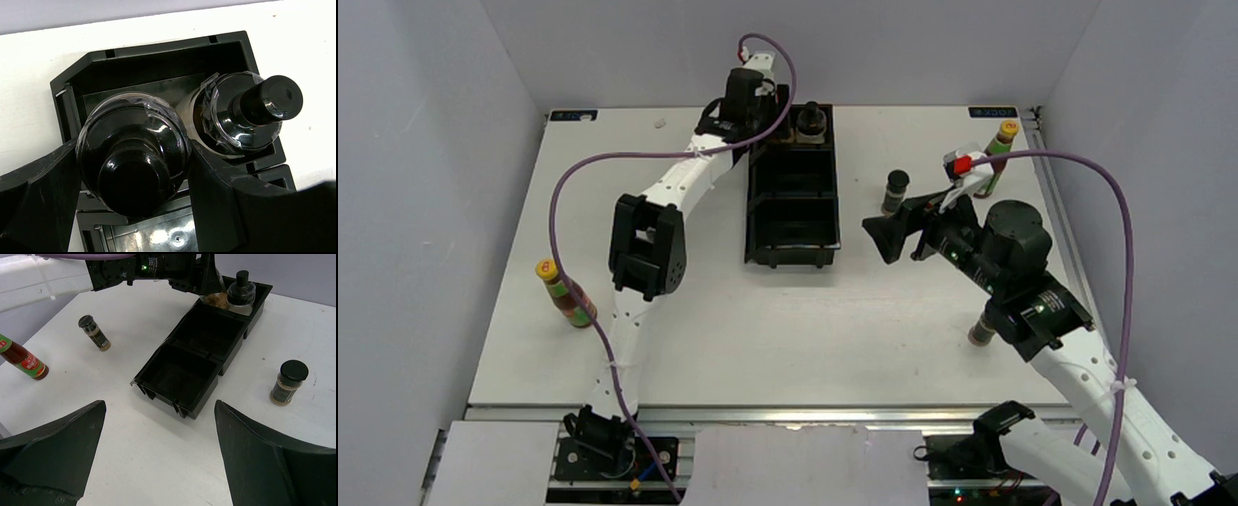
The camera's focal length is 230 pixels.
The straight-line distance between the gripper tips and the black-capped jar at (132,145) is 5.3cm.
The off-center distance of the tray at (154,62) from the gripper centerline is 1.4cm to the right.
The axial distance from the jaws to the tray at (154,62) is 8.6cm.
